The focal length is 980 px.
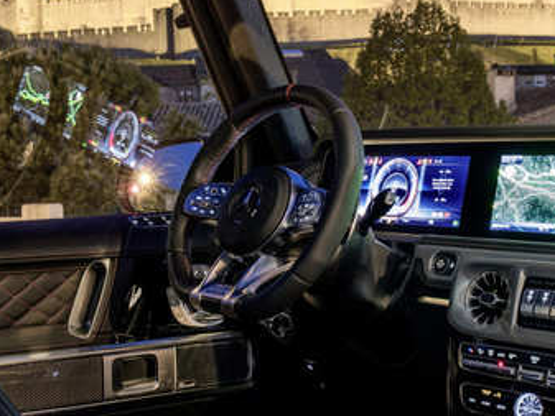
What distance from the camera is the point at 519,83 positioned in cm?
2035

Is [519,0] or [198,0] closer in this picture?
[198,0]

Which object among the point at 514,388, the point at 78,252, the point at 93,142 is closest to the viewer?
the point at 514,388

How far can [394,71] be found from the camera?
66.9ft

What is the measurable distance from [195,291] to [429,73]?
2145 cm

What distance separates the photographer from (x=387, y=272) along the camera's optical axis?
2212 millimetres

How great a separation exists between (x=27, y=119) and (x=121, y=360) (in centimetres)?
147

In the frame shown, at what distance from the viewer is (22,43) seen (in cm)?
412

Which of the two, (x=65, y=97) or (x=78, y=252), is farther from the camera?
(x=65, y=97)

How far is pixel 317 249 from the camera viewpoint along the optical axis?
1.72 meters

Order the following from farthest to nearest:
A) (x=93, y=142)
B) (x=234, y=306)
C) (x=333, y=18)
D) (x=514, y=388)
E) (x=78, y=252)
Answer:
1. (x=333, y=18)
2. (x=93, y=142)
3. (x=78, y=252)
4. (x=514, y=388)
5. (x=234, y=306)

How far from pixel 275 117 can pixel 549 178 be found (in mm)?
1020

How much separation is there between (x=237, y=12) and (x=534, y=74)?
1873 centimetres

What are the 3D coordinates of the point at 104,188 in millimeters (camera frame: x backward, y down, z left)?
(-3258, -66, 576)

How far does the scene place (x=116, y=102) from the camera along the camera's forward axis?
3.72 metres

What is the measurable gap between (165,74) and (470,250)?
1.46 meters

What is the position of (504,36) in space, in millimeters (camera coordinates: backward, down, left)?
(-40267, -7136, -9470)

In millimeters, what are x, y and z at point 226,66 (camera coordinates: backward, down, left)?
(-3152, -460, 166)

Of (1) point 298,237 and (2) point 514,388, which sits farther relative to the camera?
(2) point 514,388

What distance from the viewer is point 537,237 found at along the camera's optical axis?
2313 mm

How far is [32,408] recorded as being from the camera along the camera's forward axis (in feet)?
8.32

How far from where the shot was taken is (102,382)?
8.73ft

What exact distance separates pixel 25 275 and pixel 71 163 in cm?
82
